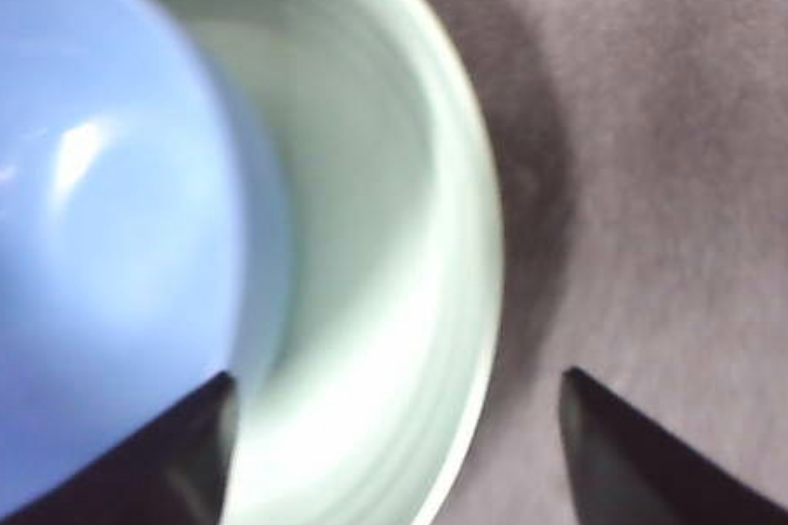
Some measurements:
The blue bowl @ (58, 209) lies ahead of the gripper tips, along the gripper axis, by 124 mm.
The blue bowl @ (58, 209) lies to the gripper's left.
